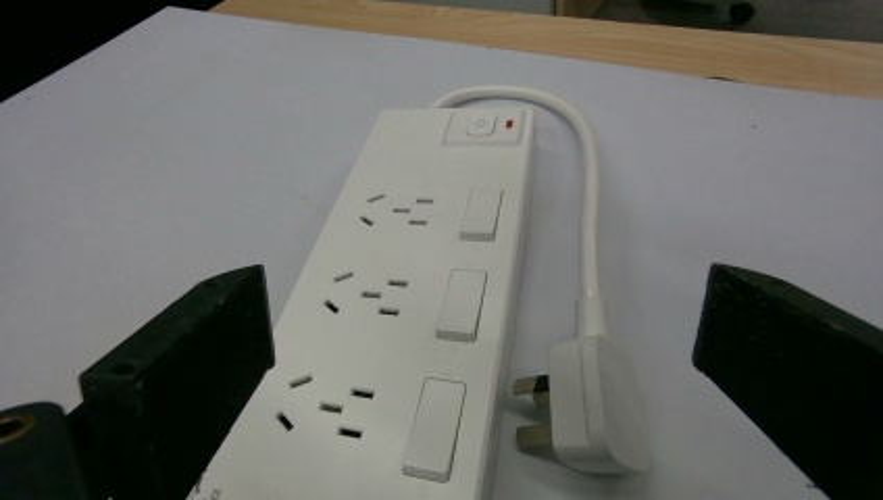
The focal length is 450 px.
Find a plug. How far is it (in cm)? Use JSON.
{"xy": [586, 390], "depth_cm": 12.5}
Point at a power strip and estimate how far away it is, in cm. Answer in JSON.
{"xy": [369, 421], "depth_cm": 14.1}
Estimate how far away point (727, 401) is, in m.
0.150
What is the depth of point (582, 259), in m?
0.164
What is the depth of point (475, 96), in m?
0.279
